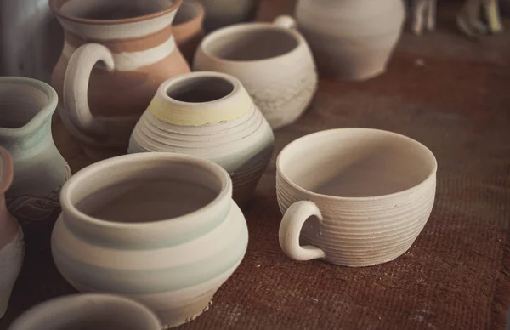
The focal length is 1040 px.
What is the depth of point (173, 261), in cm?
70.2
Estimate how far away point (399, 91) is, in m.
1.148
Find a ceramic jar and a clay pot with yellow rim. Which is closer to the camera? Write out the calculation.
Ceramic jar: pixel (150, 232), depth ≈ 69.1 cm
Clay pot with yellow rim: pixel (208, 128), depth ≈ 83.3 cm
Comparison: 69.1 < 83.3
Closer: ceramic jar
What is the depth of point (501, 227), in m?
0.874
